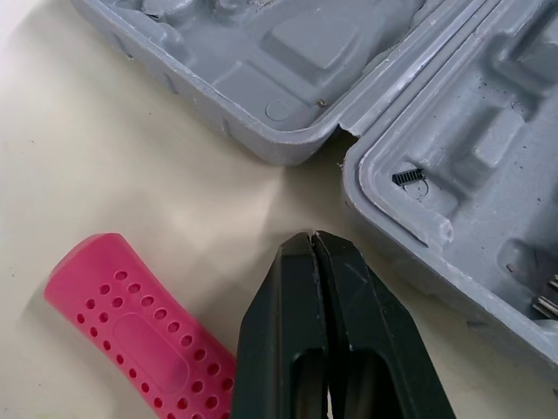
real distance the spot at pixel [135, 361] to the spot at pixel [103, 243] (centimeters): 3.2
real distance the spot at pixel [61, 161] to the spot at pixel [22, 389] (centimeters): 6.7
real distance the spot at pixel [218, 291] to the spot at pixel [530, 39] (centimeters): 13.4
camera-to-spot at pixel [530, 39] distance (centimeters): 11.8
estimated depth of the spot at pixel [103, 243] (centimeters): 9.3
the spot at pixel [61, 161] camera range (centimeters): 11.2
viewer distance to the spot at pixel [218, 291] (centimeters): 9.7
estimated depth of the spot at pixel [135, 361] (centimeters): 8.3
